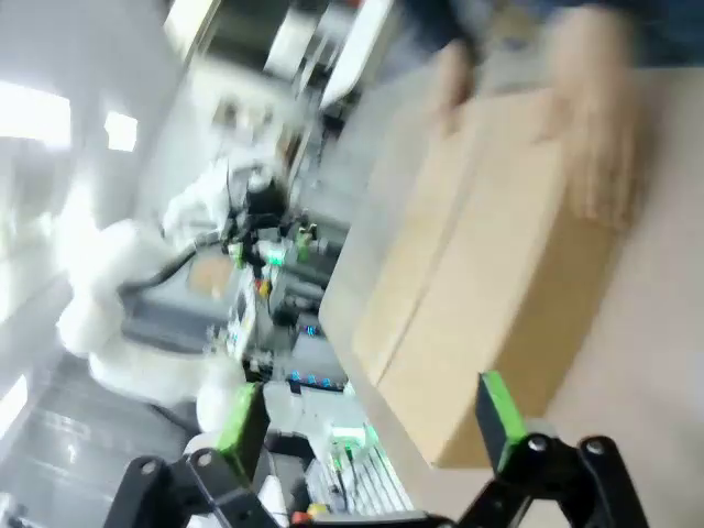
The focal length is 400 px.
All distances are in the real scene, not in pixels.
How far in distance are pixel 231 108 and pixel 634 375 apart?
515.7cm

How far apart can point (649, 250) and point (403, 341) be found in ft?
0.882

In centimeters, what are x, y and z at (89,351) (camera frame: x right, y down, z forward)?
(-50.3, 15.0, 63.5)

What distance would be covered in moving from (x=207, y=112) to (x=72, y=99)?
2579 mm

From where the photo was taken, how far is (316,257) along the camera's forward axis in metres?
2.582

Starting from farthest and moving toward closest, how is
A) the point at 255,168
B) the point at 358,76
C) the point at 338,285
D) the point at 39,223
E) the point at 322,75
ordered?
the point at 322,75 > the point at 39,223 > the point at 358,76 > the point at 338,285 > the point at 255,168

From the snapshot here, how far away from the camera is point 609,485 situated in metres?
0.072

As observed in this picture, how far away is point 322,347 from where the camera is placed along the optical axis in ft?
7.909

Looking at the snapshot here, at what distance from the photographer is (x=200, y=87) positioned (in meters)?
4.382

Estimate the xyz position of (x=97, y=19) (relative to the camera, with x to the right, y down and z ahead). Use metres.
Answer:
(-1.720, -1.707, 1.875)

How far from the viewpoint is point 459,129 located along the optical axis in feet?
1.410

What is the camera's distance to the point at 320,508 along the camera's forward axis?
865 millimetres

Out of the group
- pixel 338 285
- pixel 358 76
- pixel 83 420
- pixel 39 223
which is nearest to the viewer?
pixel 338 285

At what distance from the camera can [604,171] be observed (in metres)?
0.260

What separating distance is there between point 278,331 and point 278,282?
394mm

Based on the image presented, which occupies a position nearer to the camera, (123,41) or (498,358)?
(498,358)

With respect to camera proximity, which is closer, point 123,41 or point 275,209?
point 275,209

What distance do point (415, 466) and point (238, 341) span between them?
7.018ft

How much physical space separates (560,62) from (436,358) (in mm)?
290

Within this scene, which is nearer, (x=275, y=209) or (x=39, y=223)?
(x=275, y=209)

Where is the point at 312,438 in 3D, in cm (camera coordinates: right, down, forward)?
(-9.3, 38.2, 86.5)

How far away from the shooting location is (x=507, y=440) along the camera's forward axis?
100 millimetres

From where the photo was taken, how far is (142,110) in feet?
11.516
